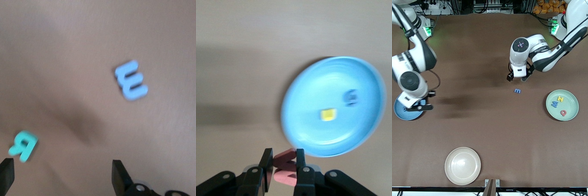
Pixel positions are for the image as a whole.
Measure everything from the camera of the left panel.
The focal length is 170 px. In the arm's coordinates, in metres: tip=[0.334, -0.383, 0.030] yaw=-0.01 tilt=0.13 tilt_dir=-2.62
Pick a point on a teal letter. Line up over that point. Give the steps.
Teal letter: pixel (23, 145)
Where the gripper would land: (69, 151)
Offset right in the image ~ -0.054 m
Offset up in the image ~ 0.008 m
Image right, in the arm's axes = (cos(yaw), sin(yaw)) = (cos(-0.01), sin(-0.01)) = (1.000, -0.010)
Image up, in the arm's axes = (-sin(yaw), cos(yaw)) = (0.010, 1.000)
Move = offset right * image right + offset up * image up = -0.054 * (1.000, -0.010) + 0.008 * (0.010, 1.000) = (-0.054, 0.009) m
Goal = tip + move = (0.334, -0.383) + (-0.054, 0.009) = (0.280, -0.374) m
Length of the move = sqrt((-0.054)**2 + 0.009**2) = 0.055 m
Already lined up (within 0.02 m)? 0.055 >= 0.02, so no
